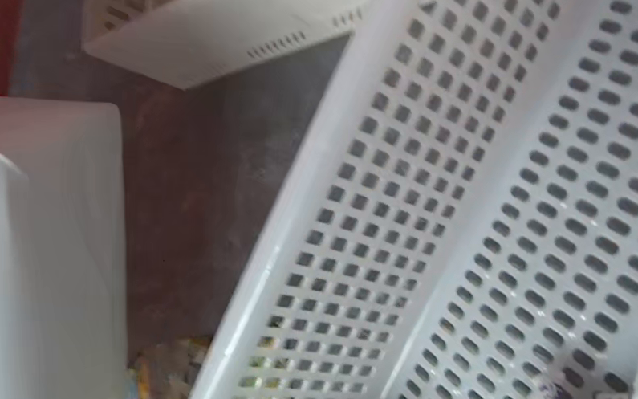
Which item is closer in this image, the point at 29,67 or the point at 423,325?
the point at 423,325

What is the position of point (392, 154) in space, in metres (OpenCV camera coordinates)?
(0.034, -0.019, 0.241)

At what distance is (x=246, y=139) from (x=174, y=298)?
0.136 meters

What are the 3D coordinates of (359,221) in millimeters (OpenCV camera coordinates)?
(19, 9, 249)

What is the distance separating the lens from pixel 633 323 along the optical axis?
23.1cm

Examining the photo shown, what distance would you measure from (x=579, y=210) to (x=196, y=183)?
0.981 feet

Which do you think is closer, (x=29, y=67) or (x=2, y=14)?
(x=29, y=67)

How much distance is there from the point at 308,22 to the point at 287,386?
0.209 m

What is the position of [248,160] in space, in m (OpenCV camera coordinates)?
(-0.052, -0.027, 0.413)

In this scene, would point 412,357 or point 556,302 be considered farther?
point 412,357

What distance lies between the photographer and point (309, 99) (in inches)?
15.03

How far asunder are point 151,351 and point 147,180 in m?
0.139

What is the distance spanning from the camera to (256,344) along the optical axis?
0.819 ft

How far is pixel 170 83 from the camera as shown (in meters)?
0.461

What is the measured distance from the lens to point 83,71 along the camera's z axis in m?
0.595

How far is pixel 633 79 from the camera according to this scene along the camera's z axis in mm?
242

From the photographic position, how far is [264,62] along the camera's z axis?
41.2 cm

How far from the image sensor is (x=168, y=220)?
0.467 metres

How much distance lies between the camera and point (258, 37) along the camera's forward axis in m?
0.373

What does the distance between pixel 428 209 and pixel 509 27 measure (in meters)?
0.089

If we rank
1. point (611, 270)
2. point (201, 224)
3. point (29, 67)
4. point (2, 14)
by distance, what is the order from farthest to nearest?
point (2, 14) > point (29, 67) > point (201, 224) > point (611, 270)

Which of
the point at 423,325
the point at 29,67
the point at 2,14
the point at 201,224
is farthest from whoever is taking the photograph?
the point at 2,14

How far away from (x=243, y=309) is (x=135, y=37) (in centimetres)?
22.2
